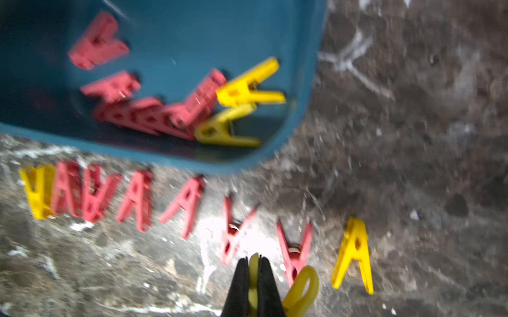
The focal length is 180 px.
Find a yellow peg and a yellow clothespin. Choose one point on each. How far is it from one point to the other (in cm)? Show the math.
Yellow peg: pixel (212, 131), depth ~ 15.7 cm
Yellow clothespin: pixel (353, 247), depth ~ 14.1 cm
Gap across the image ~ 14.5 cm
Depth gap = 15.7 - 14.1 = 1.6 cm
Total distance = sqrt(gap across the image**2 + depth gap**2) = sqrt(14.5**2 + 1.6**2) = 14.6 cm
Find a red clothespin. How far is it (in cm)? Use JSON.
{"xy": [186, 200], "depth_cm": 16.4}
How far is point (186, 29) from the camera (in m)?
0.164
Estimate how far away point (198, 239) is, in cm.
17.6
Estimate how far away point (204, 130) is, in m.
0.156
